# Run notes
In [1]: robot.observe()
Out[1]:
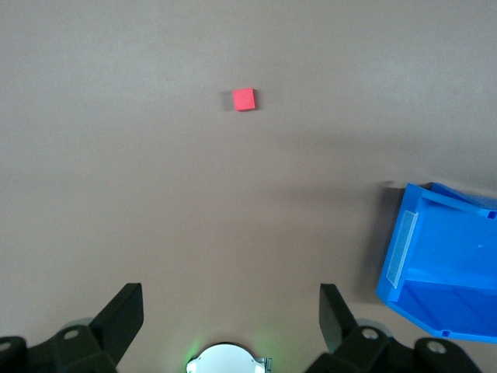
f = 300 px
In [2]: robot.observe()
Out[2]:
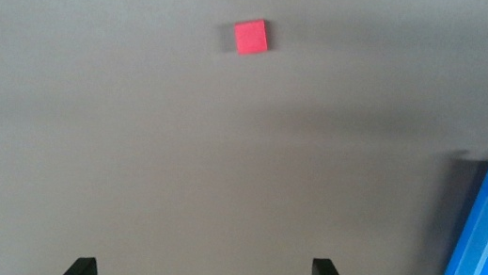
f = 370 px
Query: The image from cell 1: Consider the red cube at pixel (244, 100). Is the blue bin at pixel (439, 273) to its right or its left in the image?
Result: right
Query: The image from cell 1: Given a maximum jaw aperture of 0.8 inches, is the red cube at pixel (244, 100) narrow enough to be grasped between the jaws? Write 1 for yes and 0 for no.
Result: 0
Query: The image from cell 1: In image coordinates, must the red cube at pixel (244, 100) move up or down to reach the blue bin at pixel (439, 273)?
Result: down
